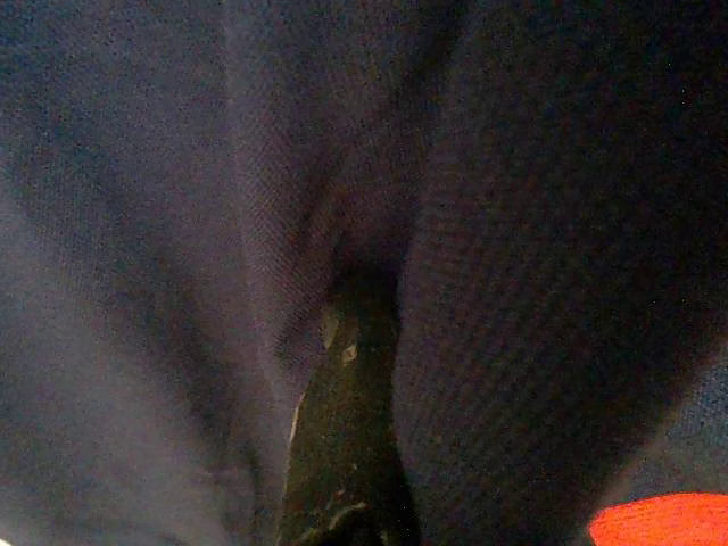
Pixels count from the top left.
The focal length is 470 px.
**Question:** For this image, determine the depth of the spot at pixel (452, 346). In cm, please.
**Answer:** It's 5.3 centimeters away.

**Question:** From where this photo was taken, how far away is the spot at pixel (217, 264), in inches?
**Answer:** Approximately 3.9 inches.

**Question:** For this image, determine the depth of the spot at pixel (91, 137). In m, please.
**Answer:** 0.092 meters, roughly.

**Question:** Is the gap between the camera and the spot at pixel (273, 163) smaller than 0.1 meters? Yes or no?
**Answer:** yes

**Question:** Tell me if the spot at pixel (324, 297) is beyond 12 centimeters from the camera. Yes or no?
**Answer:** no

